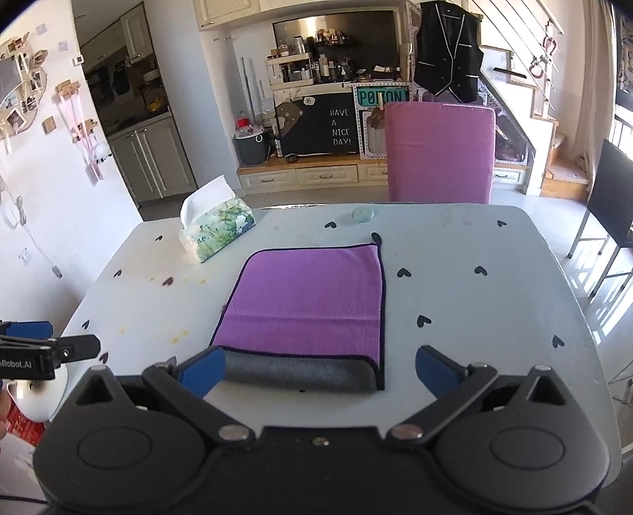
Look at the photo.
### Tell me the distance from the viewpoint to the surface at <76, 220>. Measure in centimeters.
90.5 cm.

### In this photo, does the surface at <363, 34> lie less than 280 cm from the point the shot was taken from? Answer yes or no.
Yes.

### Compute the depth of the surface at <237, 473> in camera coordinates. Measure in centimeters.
4.3 cm.

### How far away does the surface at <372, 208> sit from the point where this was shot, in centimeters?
70.5 cm.

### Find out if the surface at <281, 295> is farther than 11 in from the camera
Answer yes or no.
Yes.

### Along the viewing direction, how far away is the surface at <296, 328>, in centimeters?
48.0 cm.

